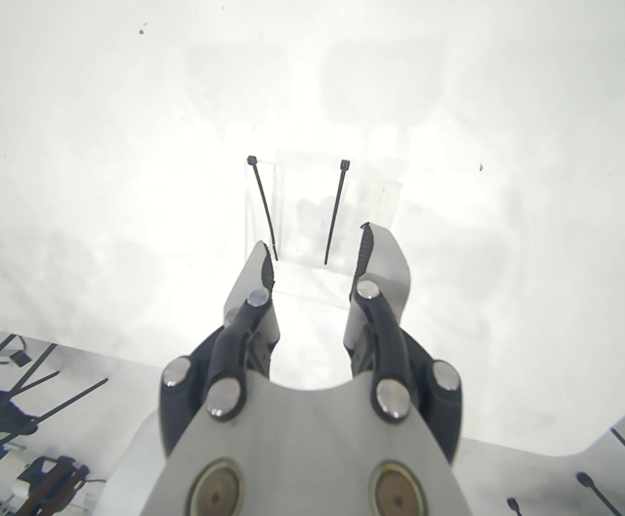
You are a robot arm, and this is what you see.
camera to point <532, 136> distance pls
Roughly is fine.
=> 5 inches.
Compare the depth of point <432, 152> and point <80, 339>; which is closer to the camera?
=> Point <432, 152>.
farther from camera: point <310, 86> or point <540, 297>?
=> Point <540, 297>.
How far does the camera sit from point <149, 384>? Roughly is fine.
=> 60 inches.
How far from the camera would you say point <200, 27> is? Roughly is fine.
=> 5 inches.
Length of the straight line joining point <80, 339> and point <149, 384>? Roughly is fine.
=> 68 inches.
